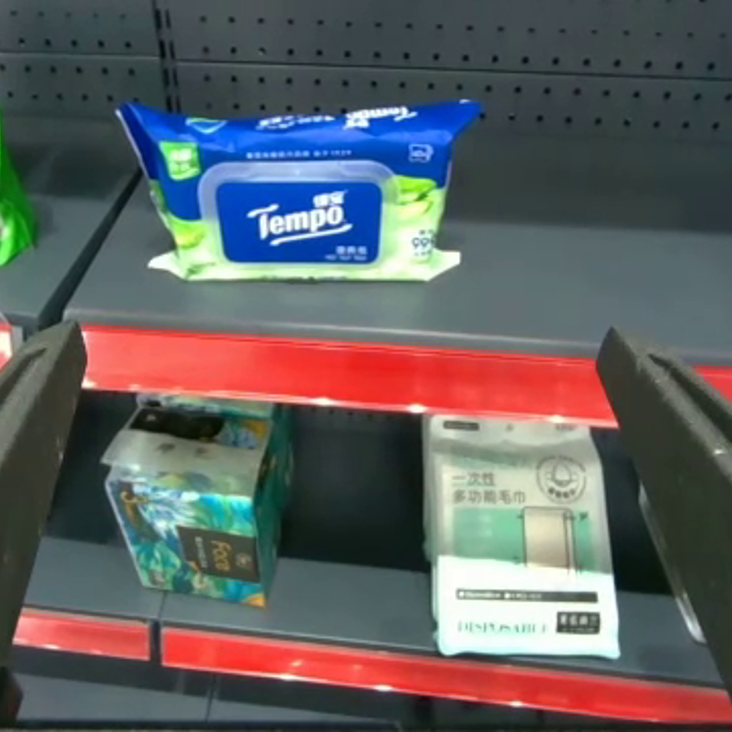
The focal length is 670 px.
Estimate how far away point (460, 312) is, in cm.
40.9
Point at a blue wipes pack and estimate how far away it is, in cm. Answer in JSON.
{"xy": [299, 196], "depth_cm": 39.0}
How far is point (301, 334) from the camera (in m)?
0.402
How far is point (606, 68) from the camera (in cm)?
56.5
